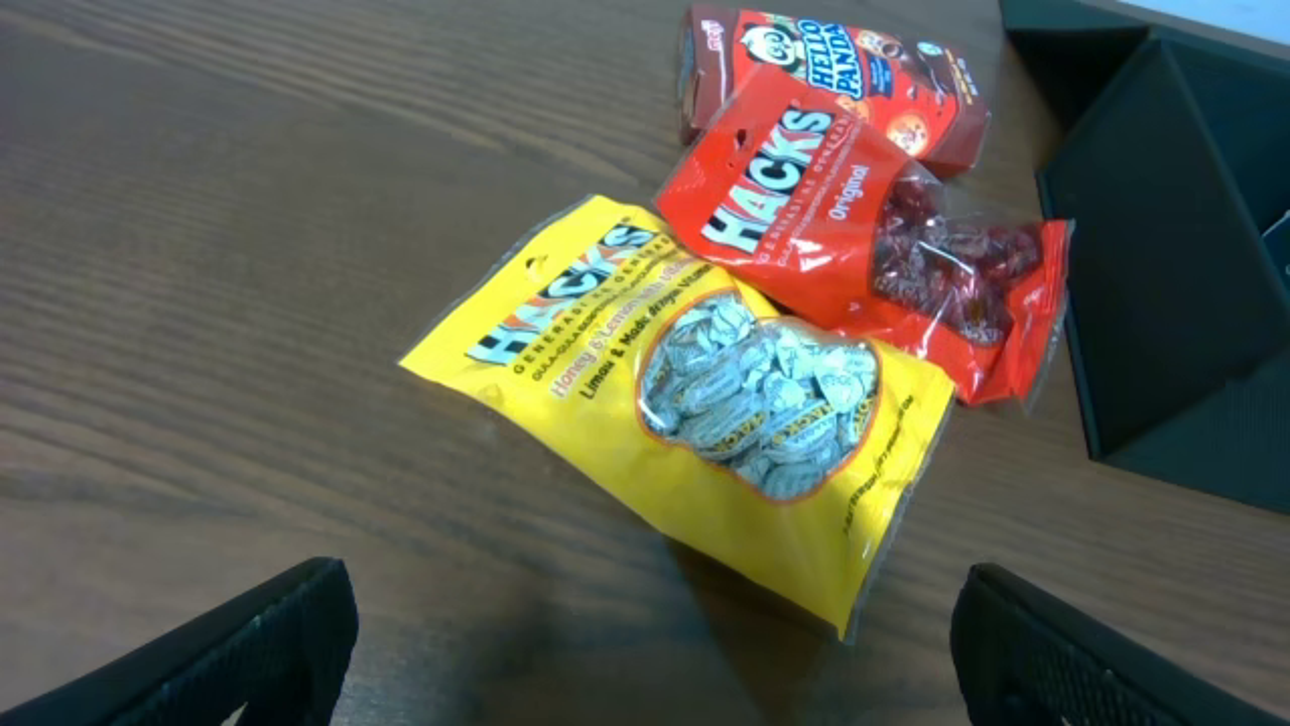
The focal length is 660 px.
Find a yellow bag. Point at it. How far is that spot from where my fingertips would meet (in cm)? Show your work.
Where the fingertips would meet: pixel (643, 596), depth ≈ 9.5 cm
Yellow bag: pixel (750, 424), depth ≈ 18.8 cm
Forward = object depth - fingertip depth = 18.8 - 9.5 = 9.3 cm
Right of the fingertips ≈ 3.0 cm
Down from the fingertips ≈ -1.6 cm
Total distance = √(forward² + right² + down²) = √(9.3² + 3.0² + (-1.6)²) = 9.9 cm
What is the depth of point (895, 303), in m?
0.241
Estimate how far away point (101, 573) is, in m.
0.175
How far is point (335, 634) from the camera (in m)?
0.091
